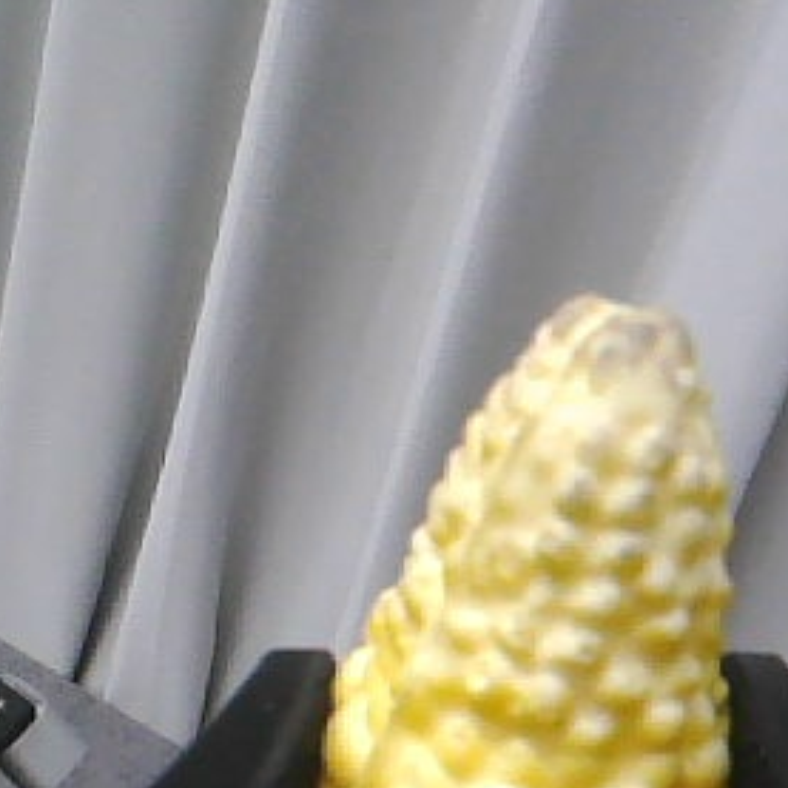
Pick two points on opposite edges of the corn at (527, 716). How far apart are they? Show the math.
Real size ≈ 2.8 cm
Edges: (334, 713), (723, 721)
Size in the image = √((723 − 334)² + (721 − 713)²) = 389 px
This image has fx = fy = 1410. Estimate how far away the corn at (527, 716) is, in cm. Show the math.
Depth = focal length × real size ÷ size in the image = 1410 × 2.8 ÷ 389 = 10.1 cm
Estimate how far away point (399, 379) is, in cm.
71.8
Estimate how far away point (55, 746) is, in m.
0.45
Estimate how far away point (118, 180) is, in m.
0.73
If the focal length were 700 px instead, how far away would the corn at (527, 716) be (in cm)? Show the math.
Depth = focal length × real size ÷ size in the image = 700 × 2.8 ÷ 389 = 5.0 cm
